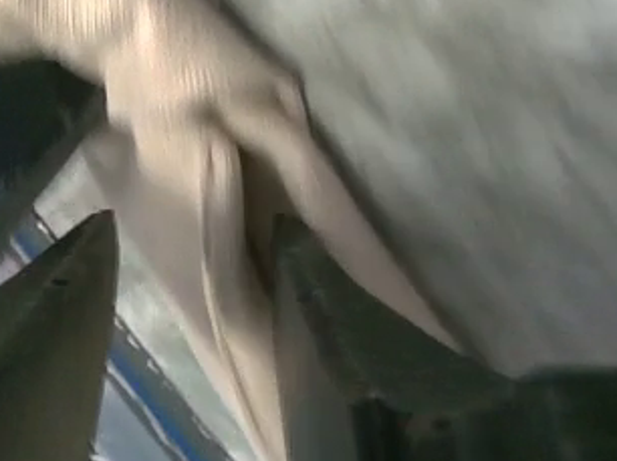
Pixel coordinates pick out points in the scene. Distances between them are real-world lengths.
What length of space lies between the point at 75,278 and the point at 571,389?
8.7cm

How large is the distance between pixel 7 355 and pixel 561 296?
7.8 centimetres

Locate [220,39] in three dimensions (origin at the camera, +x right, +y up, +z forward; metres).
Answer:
(-0.015, 0.034, 0.136)

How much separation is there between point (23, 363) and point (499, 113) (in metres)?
0.066

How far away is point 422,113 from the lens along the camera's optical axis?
0.117m

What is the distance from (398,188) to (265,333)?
0.171 ft

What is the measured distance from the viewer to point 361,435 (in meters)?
0.062

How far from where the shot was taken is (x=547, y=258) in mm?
117

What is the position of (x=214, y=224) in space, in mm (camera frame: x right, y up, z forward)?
(-18, 1, 153)

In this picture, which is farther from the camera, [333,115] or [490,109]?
[333,115]

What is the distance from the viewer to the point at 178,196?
6.48 inches

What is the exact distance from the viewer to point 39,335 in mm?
91

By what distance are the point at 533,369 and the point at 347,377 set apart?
2.70 inches

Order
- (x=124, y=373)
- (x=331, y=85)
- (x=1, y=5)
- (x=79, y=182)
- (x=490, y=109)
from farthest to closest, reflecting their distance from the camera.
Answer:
1. (x=124, y=373)
2. (x=79, y=182)
3. (x=1, y=5)
4. (x=331, y=85)
5. (x=490, y=109)

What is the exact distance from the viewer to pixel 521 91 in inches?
3.95

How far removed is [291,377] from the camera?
0.395 feet

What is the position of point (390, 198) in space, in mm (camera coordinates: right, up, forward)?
(14, 6, 137)

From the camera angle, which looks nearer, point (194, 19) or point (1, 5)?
point (194, 19)

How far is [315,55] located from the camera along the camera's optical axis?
12.7 centimetres

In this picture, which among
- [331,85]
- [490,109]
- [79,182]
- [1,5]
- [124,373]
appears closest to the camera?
[490,109]

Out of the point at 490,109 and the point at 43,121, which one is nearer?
the point at 490,109

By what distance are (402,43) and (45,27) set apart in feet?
0.276

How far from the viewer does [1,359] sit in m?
0.081
